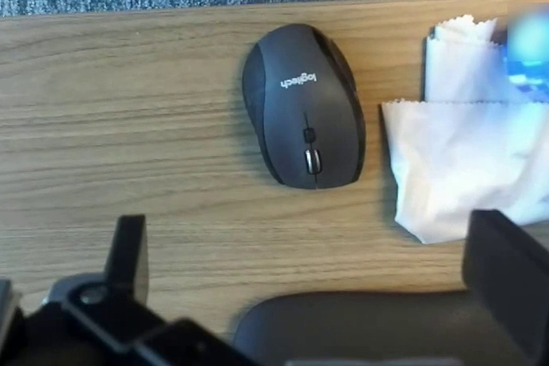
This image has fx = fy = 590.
To grasp the mouse, what opening width is needed?
2.5 in

longest dimension the mouse
4.0 in

Need depth of the keyboard from the camera.
15.4 in

So how far is the napkin at [475, 159] from the keyboard at [371, 324]?
5.0 in

